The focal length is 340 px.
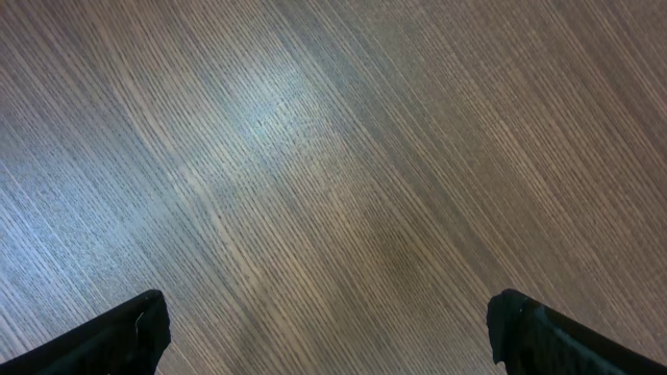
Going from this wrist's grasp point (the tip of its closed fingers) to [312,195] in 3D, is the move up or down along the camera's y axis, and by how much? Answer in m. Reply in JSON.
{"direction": "up", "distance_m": 0.030}

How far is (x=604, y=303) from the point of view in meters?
0.213

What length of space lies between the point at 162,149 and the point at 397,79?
14.8 cm

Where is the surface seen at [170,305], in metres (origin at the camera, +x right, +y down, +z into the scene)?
(-0.098, 0.070, 0.200)

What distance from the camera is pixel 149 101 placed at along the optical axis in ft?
0.658

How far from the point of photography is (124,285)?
0.199 metres

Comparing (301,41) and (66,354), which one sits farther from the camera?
(301,41)

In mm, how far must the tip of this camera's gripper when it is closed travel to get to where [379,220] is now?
116

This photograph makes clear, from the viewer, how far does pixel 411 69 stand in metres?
0.208

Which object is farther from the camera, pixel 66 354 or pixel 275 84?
pixel 275 84

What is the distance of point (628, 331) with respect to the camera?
214mm

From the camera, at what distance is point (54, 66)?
198 millimetres

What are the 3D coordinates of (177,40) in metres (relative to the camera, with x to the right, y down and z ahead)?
(-0.094, -0.089, 0.202)

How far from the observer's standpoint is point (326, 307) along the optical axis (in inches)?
8.04

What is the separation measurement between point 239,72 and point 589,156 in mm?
225

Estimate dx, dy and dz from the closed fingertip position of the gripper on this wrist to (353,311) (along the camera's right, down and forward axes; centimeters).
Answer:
(1.2, 4.1, 11.0)

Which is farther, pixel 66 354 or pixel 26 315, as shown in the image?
pixel 26 315

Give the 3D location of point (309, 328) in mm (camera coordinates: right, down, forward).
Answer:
(-16, 85, 204)

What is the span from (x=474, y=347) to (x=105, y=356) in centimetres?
20.3

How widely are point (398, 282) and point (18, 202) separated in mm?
230

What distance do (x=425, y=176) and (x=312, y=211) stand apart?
0.073 metres

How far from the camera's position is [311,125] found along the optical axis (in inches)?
8.07

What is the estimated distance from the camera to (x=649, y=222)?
21.5cm

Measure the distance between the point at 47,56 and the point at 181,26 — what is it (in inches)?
3.17

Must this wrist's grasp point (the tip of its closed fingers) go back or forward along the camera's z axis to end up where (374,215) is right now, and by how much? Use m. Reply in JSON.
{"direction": "forward", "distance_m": 0.111}
